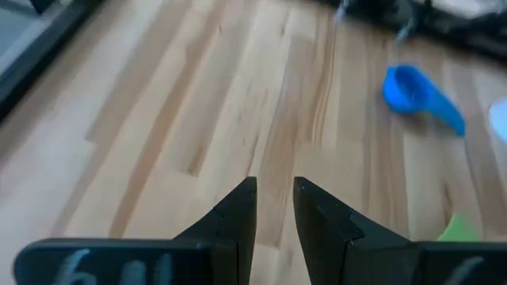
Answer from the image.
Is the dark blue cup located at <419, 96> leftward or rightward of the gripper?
From what I can see, right.
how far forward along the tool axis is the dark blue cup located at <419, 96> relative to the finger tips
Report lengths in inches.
About 9.2 in, forward only.
